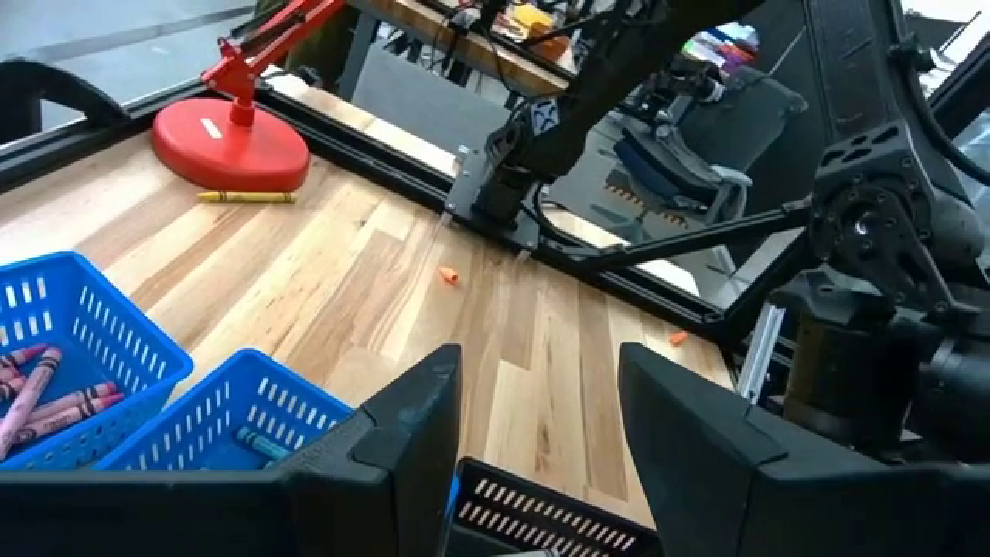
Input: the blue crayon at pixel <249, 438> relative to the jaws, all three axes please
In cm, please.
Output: Left 17 centimeters, down 14 centimeters, forward 16 centimeters.
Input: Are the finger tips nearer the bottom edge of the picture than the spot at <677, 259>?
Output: Yes.
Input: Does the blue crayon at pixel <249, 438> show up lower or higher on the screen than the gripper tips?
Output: Lower.
